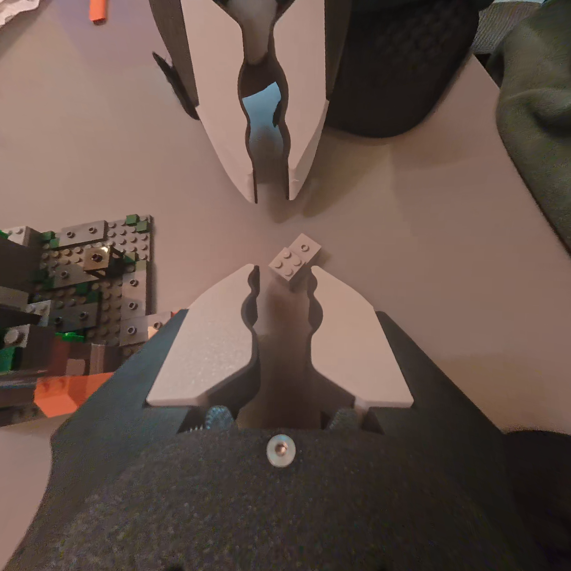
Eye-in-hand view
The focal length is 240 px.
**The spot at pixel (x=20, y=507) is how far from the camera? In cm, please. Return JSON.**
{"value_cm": 12.7}

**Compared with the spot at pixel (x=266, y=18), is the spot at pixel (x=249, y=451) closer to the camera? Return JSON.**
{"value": true}

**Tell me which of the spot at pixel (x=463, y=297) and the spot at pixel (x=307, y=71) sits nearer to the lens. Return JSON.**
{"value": "spot at pixel (x=307, y=71)"}

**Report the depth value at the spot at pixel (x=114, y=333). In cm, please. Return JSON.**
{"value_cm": 15.2}

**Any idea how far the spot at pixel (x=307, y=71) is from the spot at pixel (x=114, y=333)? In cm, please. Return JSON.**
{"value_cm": 18.8}

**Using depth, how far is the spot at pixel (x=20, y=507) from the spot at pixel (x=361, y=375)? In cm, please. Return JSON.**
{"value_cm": 19.6}

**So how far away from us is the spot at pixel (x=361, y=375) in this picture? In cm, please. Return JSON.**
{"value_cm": 6.9}

